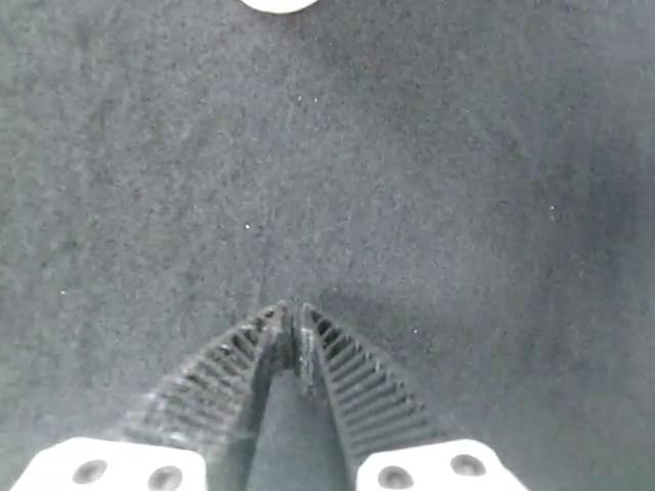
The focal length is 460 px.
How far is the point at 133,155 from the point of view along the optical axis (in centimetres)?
14.0

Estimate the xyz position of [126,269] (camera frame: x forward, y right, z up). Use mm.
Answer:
(136, -57, -9)

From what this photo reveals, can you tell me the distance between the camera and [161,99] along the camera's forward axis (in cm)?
14.2

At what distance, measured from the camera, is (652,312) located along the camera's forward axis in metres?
0.145

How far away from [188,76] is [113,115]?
0.026m

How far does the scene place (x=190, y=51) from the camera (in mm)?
144

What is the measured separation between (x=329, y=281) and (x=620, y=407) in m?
0.097

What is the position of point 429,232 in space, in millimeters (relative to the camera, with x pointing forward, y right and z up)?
(143, 34, 2)

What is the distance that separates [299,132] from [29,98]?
0.081 meters

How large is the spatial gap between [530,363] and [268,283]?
0.083 meters

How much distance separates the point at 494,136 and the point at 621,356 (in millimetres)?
78

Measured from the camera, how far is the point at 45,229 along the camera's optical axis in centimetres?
13.6

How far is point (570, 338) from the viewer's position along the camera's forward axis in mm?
143

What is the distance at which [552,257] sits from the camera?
145mm

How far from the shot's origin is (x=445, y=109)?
148 mm

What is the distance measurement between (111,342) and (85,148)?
0.189 ft

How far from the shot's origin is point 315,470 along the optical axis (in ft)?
0.432

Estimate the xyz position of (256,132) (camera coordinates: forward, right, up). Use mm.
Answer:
(143, -20, 33)
